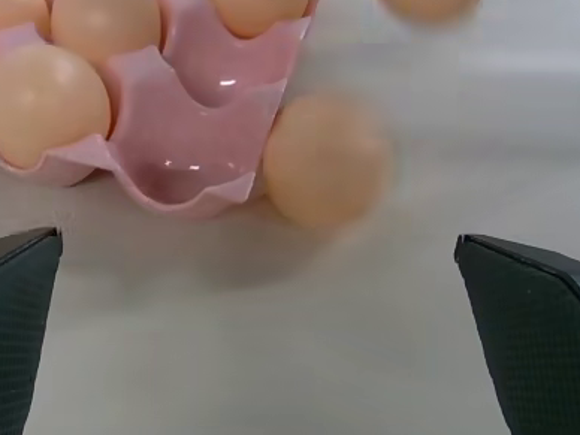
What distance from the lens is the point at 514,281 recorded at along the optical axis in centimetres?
8.9

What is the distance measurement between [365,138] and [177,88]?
5.7cm

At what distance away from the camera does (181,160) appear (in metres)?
0.17

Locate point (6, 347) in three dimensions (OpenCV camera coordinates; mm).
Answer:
(-36, 17, 72)

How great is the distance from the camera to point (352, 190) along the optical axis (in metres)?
0.17

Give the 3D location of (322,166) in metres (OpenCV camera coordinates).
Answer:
(0.009, -0.015, 0.170)

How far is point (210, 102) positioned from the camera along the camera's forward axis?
0.656 feet

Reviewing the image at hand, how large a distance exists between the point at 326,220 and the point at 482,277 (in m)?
0.08

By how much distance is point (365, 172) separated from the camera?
0.564 ft

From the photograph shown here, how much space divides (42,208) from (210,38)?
8.3 centimetres

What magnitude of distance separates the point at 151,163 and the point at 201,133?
0.68 inches

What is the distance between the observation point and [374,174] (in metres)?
0.17

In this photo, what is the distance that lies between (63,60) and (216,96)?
6.0cm

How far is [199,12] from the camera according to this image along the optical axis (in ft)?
0.66

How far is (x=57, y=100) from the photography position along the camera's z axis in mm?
152

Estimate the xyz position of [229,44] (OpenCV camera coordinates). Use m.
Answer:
(-0.022, -0.063, 0.212)

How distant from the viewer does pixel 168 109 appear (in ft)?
0.56
